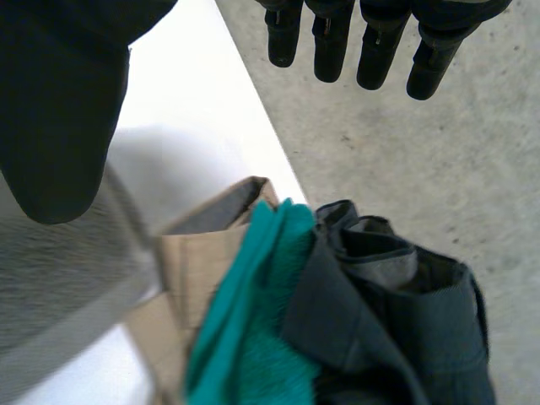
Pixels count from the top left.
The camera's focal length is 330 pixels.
What's the depth to the spot at (x=259, y=133)?
Options: 221.1 cm | 51.3 cm | 459.0 cm | 106.5 cm
-> 51.3 cm
What's the depth to the spot at (x=476, y=160)?
Options: 19.4 cm | 51.0 cm | 31.5 cm | 12.0 cm
-> 51.0 cm
What's the depth to the spot at (x=54, y=271)?
Options: 16.7 cm | 24.0 cm | 34.5 cm | 11.6 cm
-> 16.7 cm
What's the depth to the spot at (x=525, y=117)?
Options: 32.9 cm | 22.7 cm | 47.5 cm
-> 47.5 cm
